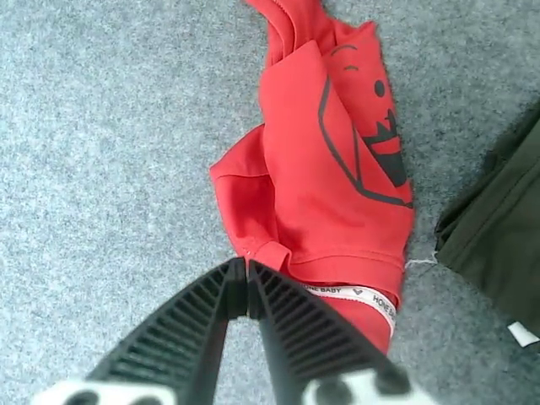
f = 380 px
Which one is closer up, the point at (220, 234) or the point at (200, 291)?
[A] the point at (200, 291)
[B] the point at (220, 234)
[A] the point at (200, 291)

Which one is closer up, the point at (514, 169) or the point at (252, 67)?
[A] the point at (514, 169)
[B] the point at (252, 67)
[A] the point at (514, 169)

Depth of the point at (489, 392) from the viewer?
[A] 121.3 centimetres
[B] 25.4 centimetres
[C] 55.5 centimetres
[B] 25.4 centimetres

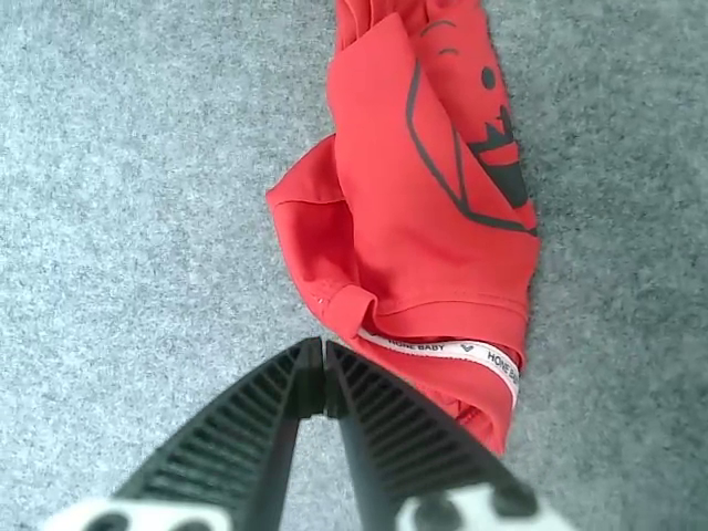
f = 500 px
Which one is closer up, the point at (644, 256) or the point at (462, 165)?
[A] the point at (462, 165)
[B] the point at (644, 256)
[A] the point at (462, 165)

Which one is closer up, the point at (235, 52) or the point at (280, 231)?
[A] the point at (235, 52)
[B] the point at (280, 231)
[B] the point at (280, 231)

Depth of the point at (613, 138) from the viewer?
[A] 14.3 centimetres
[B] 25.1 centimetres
[B] 25.1 centimetres

